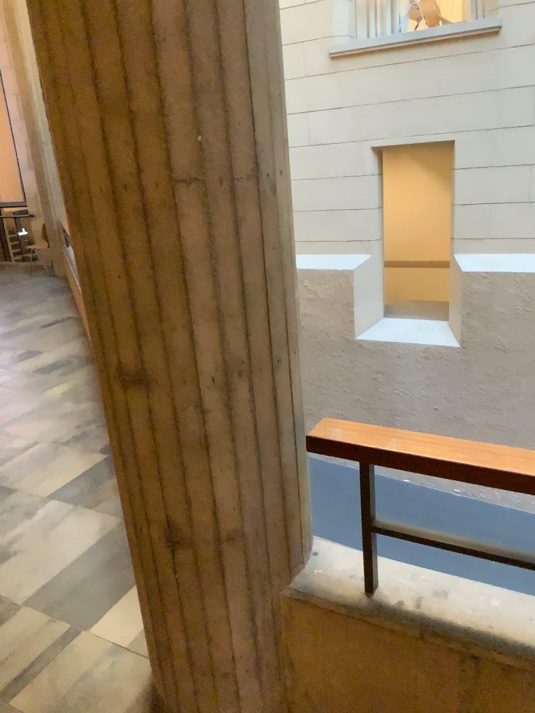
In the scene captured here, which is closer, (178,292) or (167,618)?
(178,292)

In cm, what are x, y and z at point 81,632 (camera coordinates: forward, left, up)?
(211, 66, -101)

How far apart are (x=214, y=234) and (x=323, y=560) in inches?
38.3

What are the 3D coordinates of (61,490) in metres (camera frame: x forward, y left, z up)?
(3.07, 1.06, -0.73)

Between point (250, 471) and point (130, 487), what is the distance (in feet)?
1.04

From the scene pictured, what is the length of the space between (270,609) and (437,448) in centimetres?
66

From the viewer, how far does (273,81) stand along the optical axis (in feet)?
4.16

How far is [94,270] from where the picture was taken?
1335 millimetres

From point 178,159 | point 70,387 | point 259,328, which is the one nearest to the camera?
point 178,159

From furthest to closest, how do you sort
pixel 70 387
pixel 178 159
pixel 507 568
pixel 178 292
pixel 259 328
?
pixel 70 387 → pixel 507 568 → pixel 259 328 → pixel 178 292 → pixel 178 159

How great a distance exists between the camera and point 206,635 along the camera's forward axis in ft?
5.18

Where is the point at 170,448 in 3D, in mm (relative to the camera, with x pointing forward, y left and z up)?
(1396, 227, -235)

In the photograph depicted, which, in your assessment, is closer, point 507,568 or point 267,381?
point 267,381

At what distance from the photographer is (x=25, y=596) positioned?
7.59ft

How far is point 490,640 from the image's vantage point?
136 cm

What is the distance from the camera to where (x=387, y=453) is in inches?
53.1

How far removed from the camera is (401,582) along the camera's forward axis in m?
1.56

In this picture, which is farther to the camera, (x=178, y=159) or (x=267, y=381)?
(x=267, y=381)

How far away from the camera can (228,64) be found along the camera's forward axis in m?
1.17

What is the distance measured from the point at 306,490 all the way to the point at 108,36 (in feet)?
3.93

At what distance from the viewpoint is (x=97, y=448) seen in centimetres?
349

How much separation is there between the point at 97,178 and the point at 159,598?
1.08 m

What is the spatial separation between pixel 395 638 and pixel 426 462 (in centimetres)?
48
